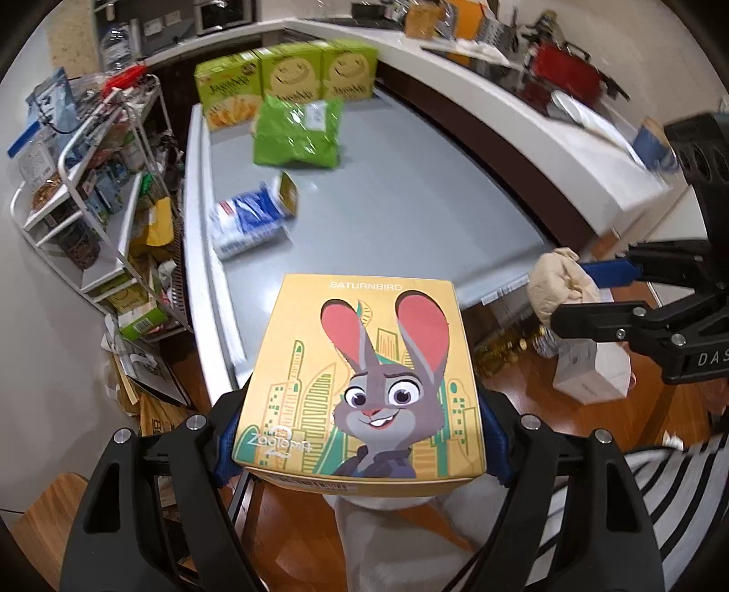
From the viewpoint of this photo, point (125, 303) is 22.5 inches away.
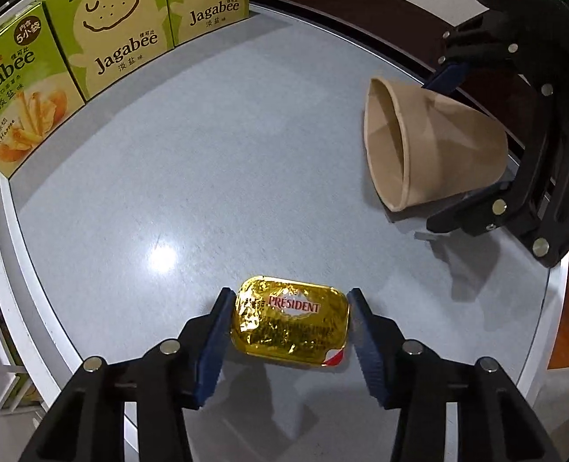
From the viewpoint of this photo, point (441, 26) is 5.9 inches away.
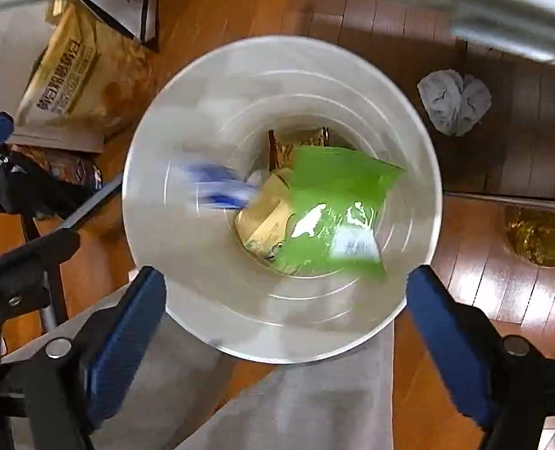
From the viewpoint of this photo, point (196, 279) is 14.5 inches away.
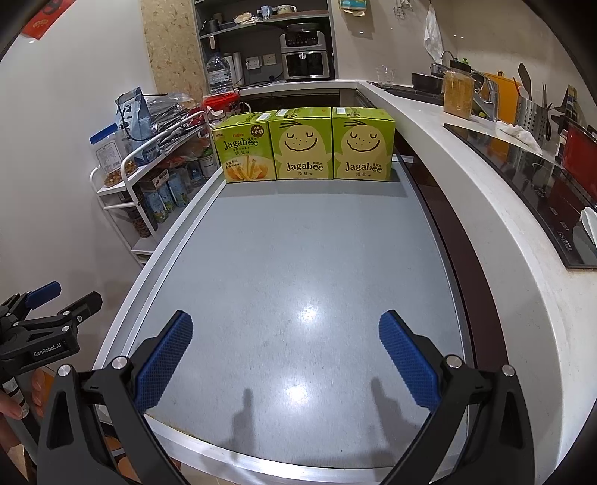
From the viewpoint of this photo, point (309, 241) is 11.3 inches away.
